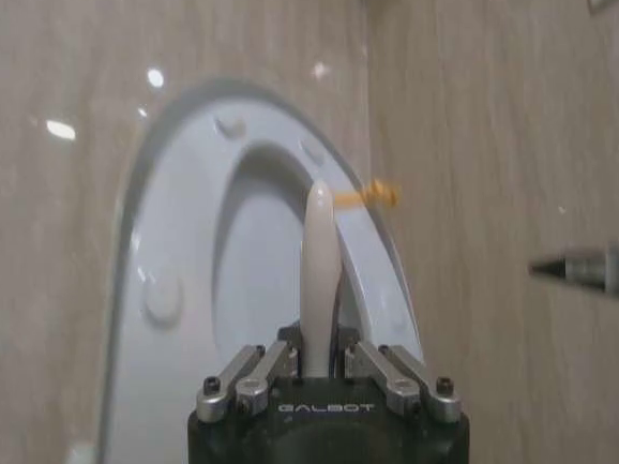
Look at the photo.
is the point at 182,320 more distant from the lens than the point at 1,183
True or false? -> false
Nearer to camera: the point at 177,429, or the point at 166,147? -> point at 177,429
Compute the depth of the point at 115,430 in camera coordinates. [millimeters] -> 241
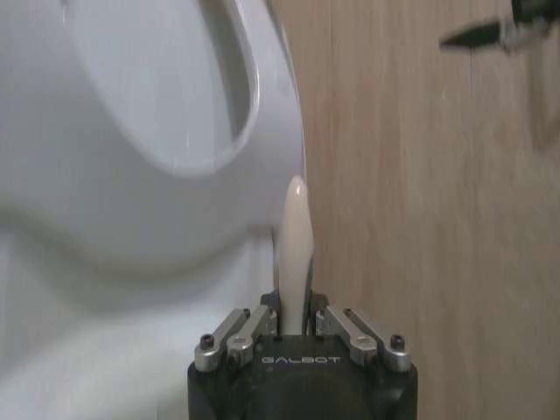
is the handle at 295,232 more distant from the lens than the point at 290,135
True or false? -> false
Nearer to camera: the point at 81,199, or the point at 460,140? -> point at 81,199
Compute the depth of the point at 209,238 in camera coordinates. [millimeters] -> 315
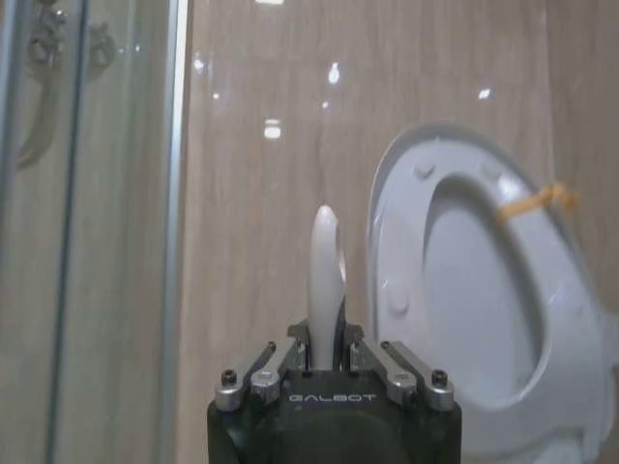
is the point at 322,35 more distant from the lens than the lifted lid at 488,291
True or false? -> true
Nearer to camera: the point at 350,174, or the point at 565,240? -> point at 565,240
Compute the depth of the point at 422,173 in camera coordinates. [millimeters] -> 588
